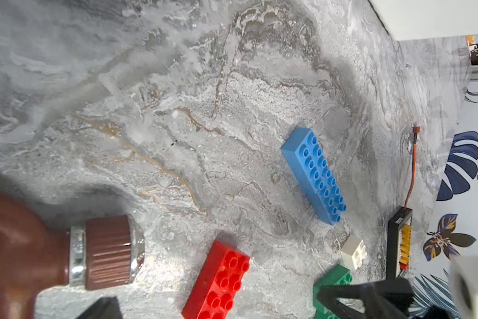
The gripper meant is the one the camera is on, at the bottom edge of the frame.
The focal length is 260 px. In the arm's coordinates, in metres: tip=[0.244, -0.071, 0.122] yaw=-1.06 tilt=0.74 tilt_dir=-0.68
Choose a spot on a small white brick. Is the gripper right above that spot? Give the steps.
Small white brick: at (353, 253)
Spot straight below the gripper: (134, 214)
Error right in the picture ≈ 0.286 m
Error up in the picture ≈ -0.125 m
Picture right, in the arm's axes = (cos(yaw), sin(yaw)) = (cos(-1.06), sin(-1.06)) = (0.489, -0.872)
Picture up, in the arm's axes = (-sin(yaw), cos(yaw)) = (0.872, 0.489)
Move = error right · picture right + error up · picture up = 0.286 · (0.489, -0.872) + (-0.125) · (0.872, 0.489) = (0.031, -0.311) m
New position = tip + move = (0.244, -0.071) + (0.031, -0.311) = (0.275, -0.382) m
Length of the move = √(0.031² + (-0.311)²) = 0.313 m
Lined up (within 0.02 m)? 0.313 ≥ 0.02, so no
